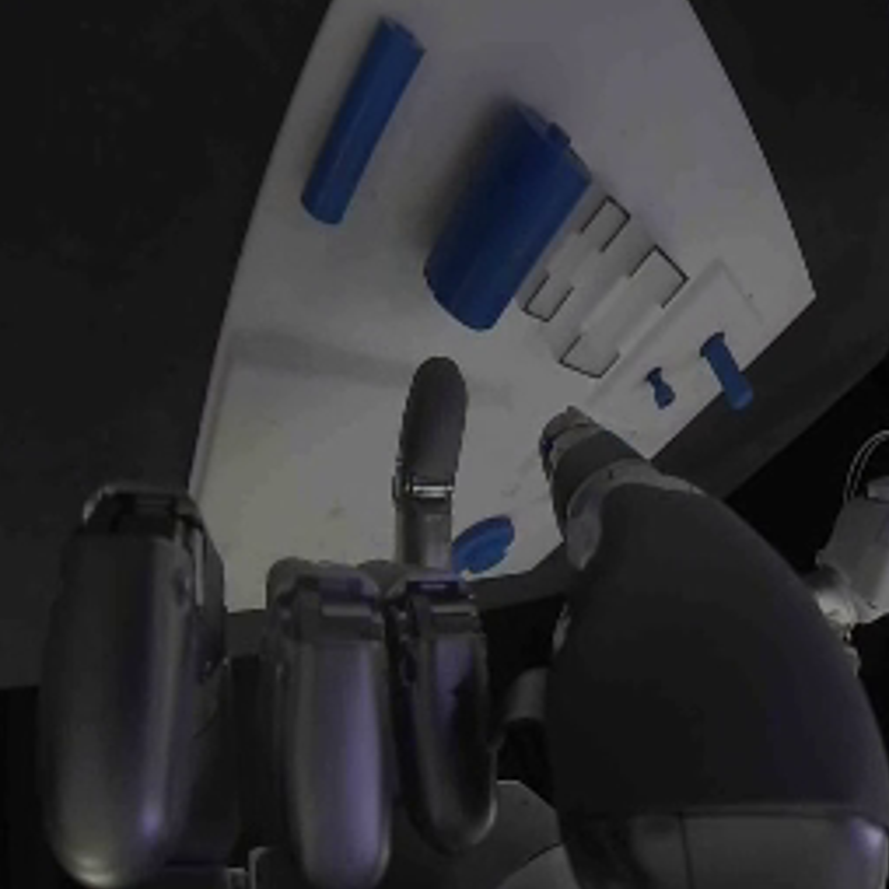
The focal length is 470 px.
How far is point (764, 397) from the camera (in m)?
0.45
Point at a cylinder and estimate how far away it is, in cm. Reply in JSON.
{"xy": [512, 208], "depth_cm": 13.5}
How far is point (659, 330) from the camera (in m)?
0.26
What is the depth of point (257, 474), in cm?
19.6
